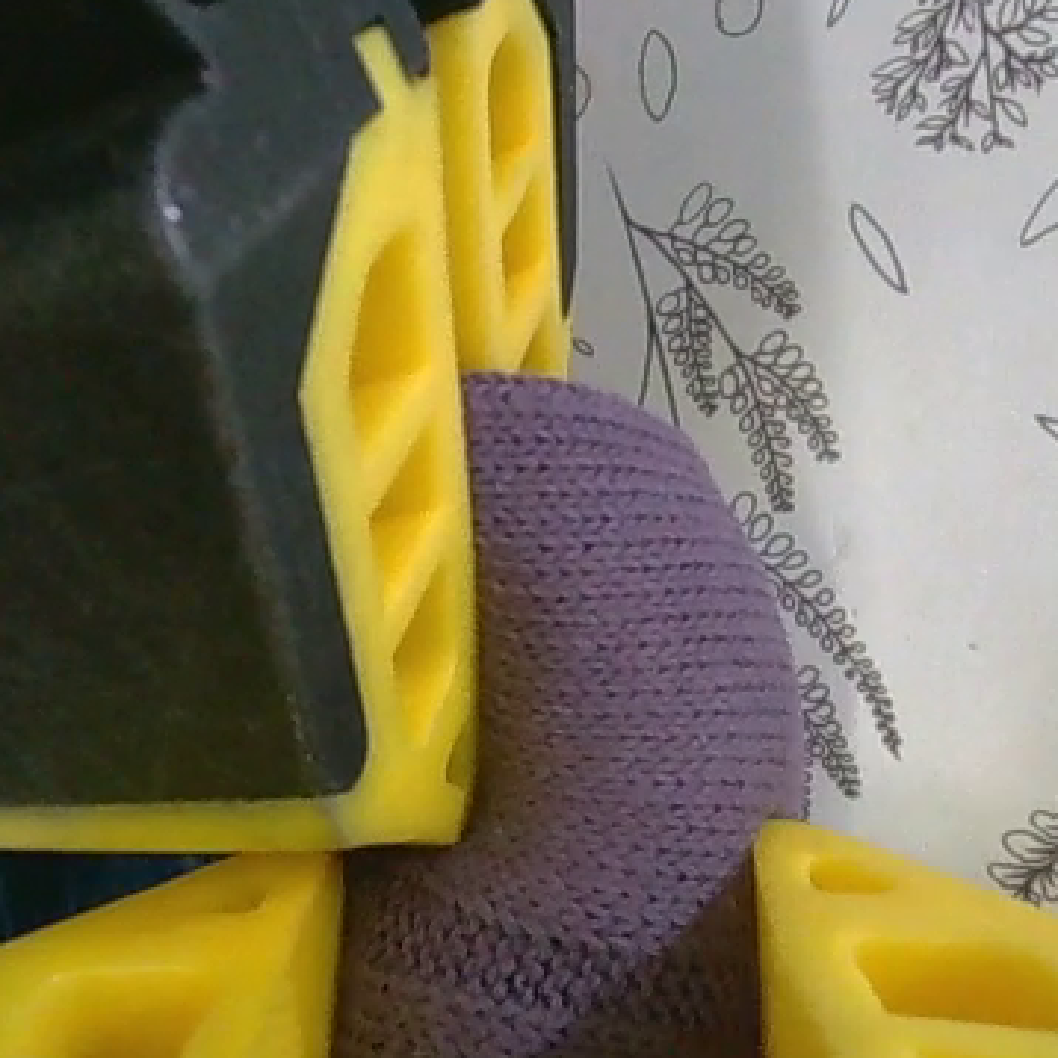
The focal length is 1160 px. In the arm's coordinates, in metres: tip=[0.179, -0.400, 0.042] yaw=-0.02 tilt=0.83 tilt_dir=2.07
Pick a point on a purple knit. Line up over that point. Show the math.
Purple knit: pixel (551, 973)
Going straight down, the gripper lands at: (534, 887)
Offset right in the image ≈ 0.007 m
Offset up in the image ≈ -0.004 m
Image right, in the arm's axes = (cos(yaw), sin(yaw)) = (cos(-0.02), sin(-0.02)) = (1.000, -0.020)
Image up, in the arm's axes = (-sin(yaw), cos(yaw)) = (0.020, 1.000)
Move = offset right × image right + offset up × image up = 0.007 × (1.000, -0.020) + (-0.004) × (0.020, 1.000) = (0.007, -0.004) m
Goal = tip + move = (0.179, -0.400) + (0.007, -0.004) = (0.186, -0.404) m
Length of the move = √(0.007² + (-0.004)²) = 0.008 m
Already lined up (within 0.02 m)? 0.008 < 0.02, so yes
